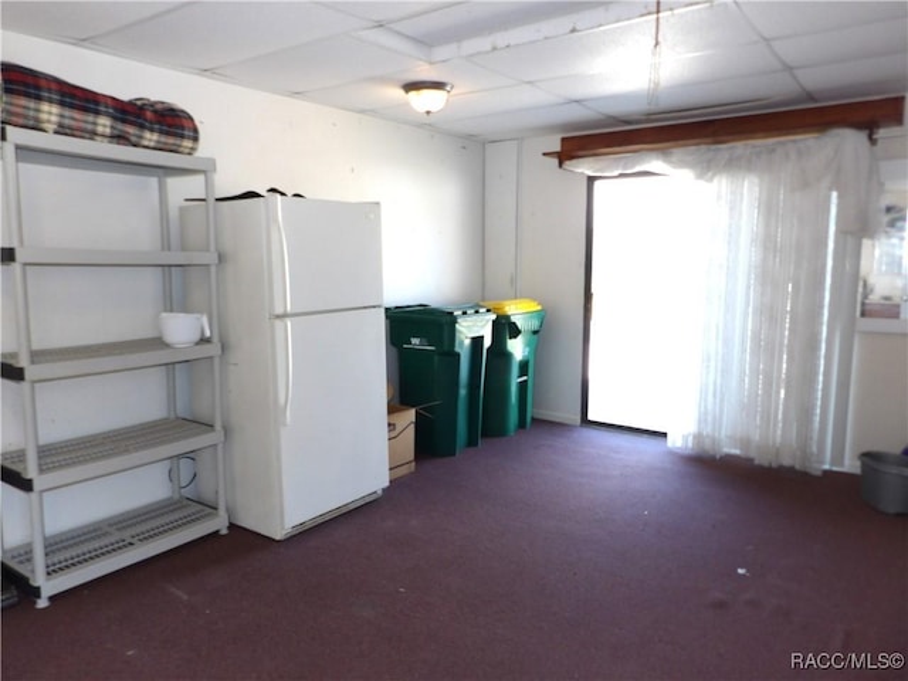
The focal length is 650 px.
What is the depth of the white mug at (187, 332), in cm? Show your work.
Endpoints: (159, 329), (210, 329)
True span ~ 23.7 cm
Span in pixels = 210 - 159 = 51 px
Depth = focal length * true span / span in pixels = 650 * 23.7 / 51 = 302.1 cm
